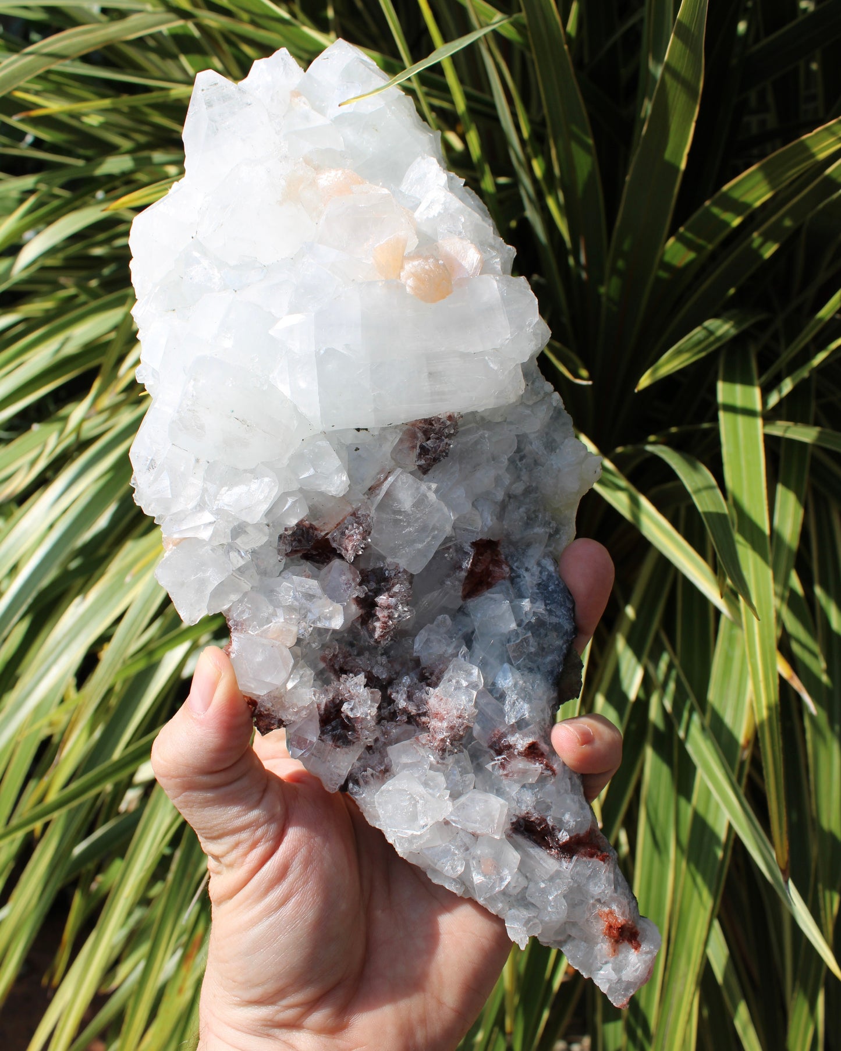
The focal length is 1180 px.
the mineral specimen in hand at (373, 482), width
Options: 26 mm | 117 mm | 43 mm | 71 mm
117 mm
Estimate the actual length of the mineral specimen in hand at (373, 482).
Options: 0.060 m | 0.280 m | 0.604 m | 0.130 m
0.280 m
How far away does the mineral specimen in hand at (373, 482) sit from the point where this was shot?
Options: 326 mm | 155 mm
326 mm
